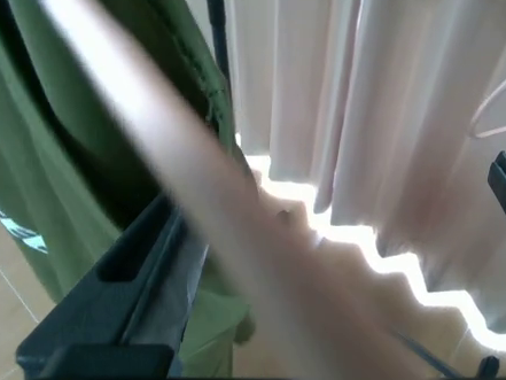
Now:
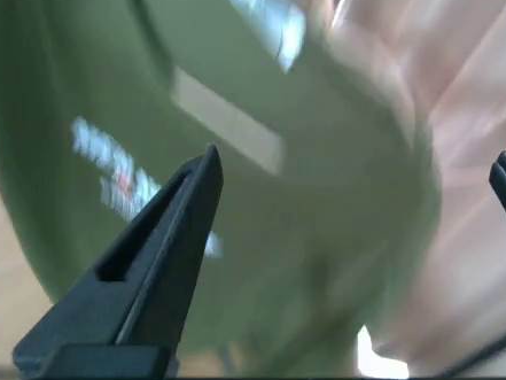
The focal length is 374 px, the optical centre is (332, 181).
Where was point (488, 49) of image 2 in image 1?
out of view
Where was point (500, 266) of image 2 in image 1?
out of view
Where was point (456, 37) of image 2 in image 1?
out of view
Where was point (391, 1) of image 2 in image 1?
out of view
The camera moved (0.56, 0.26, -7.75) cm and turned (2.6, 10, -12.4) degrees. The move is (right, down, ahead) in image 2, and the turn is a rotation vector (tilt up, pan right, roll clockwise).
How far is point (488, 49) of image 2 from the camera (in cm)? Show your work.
Same point in image 1: out of view, so can't triangulate
Depth ≈ 64.5 cm
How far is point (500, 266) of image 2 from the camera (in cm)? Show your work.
Same point in image 1: out of view, so can't triangulate
Depth ≈ 83.9 cm
